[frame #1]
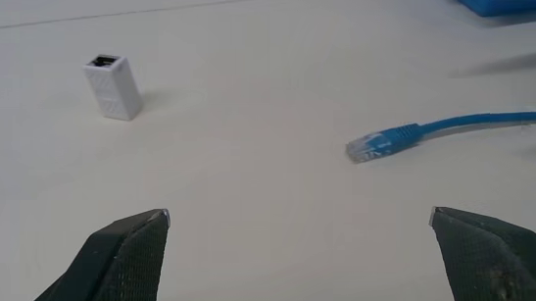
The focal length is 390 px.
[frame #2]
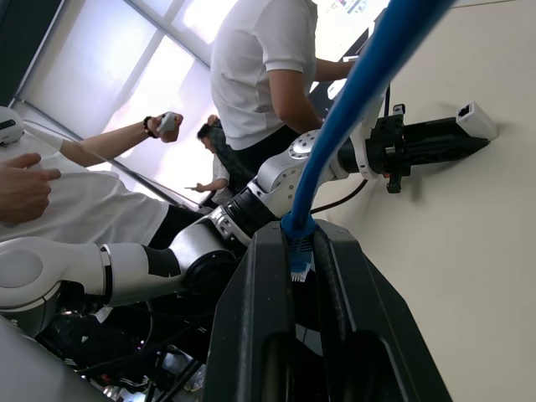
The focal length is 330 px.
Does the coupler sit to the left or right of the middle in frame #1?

left

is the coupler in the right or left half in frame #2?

right

